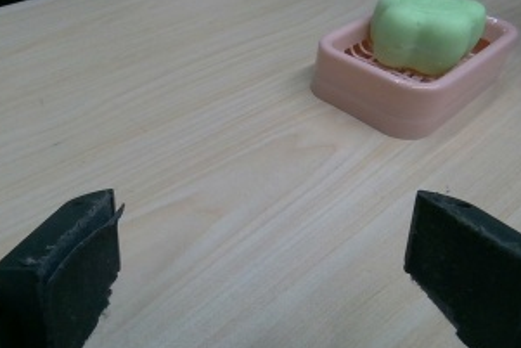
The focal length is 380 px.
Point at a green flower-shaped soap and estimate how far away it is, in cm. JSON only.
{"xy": [428, 25], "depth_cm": 21.7}
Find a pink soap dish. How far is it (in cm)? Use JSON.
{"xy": [404, 103], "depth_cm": 21.0}
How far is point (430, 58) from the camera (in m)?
0.224
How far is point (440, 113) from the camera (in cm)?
22.0
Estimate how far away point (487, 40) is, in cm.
25.7
